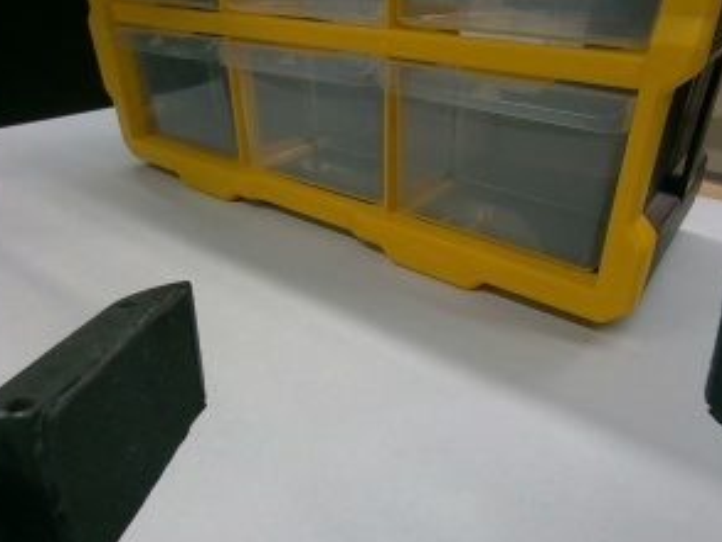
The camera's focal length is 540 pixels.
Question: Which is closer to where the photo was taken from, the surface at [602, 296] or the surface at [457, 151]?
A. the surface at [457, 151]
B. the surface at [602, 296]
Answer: B

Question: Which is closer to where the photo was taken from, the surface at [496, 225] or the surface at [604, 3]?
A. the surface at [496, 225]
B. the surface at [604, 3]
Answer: B

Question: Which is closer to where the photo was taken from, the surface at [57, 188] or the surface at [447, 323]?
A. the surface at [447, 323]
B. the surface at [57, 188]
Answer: A

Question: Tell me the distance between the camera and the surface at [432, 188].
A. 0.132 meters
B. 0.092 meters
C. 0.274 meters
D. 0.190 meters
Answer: C

